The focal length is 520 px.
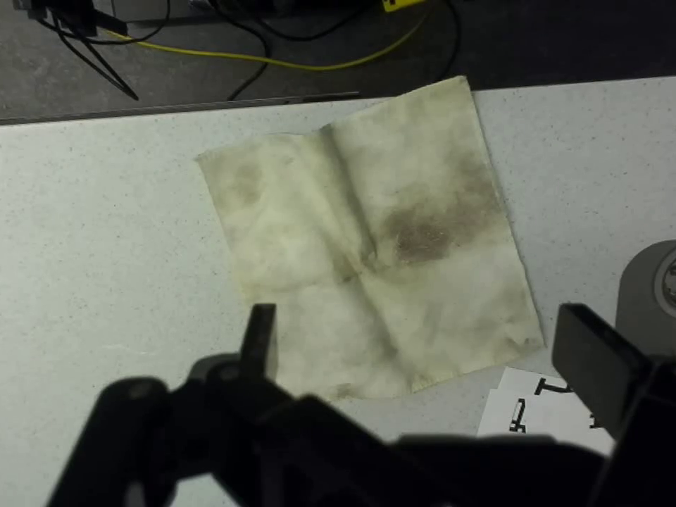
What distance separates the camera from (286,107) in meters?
0.47

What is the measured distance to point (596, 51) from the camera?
1309mm

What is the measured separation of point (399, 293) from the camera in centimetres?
52.4

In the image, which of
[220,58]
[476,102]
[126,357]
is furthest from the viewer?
[220,58]

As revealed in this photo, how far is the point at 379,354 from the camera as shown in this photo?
54.0 cm

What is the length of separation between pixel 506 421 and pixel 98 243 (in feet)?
1.54

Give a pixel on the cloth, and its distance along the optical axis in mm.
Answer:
(367,232), 503 mm

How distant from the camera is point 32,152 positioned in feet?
1.55

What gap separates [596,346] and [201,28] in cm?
131.2

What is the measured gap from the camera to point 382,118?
1.557 ft

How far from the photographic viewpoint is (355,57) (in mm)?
1295

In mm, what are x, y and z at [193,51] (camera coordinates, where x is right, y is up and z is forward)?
(-356, 499, 1262)

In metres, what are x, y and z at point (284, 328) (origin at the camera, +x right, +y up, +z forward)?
(-0.055, -0.078, 0.531)

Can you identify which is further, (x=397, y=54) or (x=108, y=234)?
(x=397, y=54)

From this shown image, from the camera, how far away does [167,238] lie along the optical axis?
50.1cm

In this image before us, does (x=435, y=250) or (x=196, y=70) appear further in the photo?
(x=196, y=70)

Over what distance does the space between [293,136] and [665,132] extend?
0.34 meters

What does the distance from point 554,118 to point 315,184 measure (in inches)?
8.93
